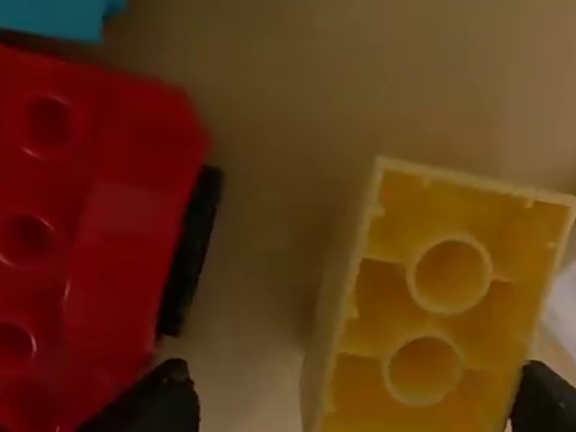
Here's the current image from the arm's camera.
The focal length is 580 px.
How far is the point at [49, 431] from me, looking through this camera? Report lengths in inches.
Around 3.6 inches
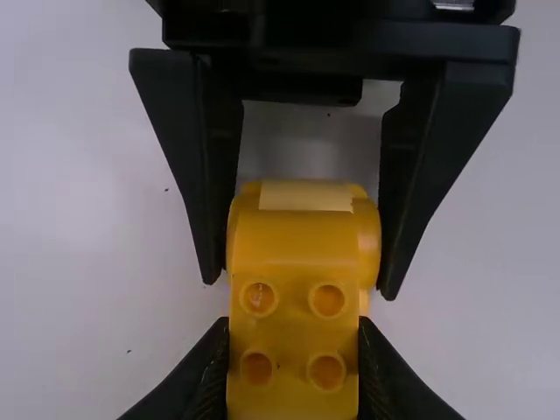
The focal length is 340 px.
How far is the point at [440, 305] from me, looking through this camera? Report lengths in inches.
Around 5.8 inches
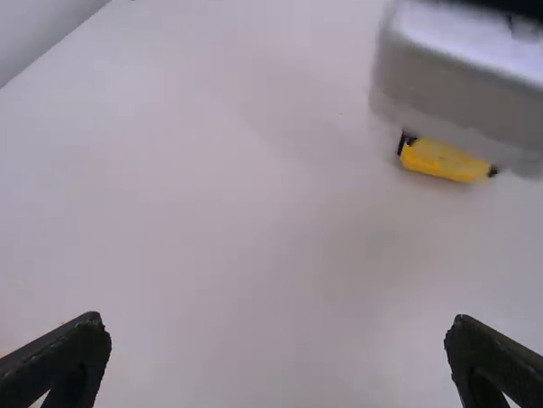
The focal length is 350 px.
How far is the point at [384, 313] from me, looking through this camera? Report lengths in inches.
Around 9.0 inches
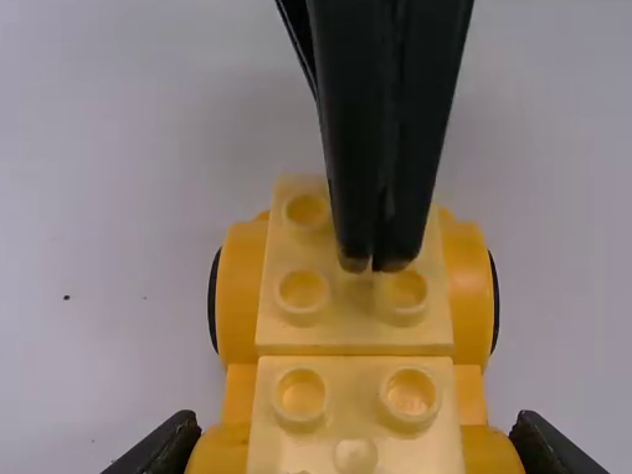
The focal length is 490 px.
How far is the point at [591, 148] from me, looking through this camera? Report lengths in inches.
Around 6.1 inches
